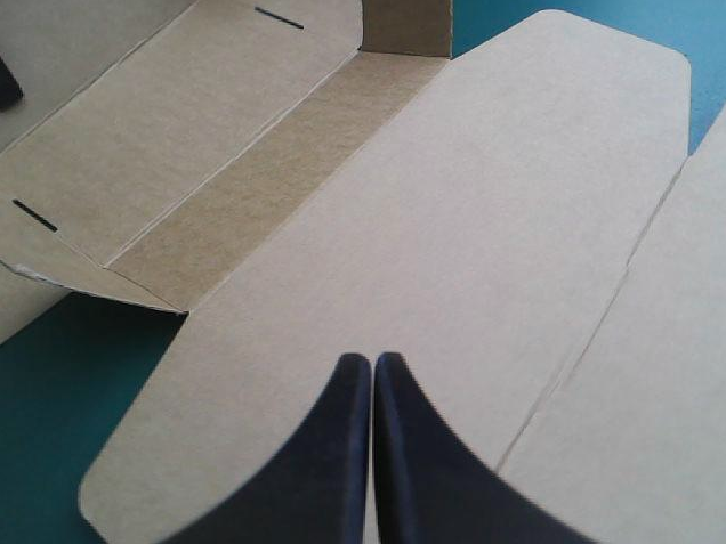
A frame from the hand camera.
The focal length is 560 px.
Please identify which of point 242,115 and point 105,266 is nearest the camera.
The closer one is point 105,266.
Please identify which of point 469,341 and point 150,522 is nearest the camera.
The closer one is point 150,522.
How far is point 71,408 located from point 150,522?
Looks like 8.4 cm.
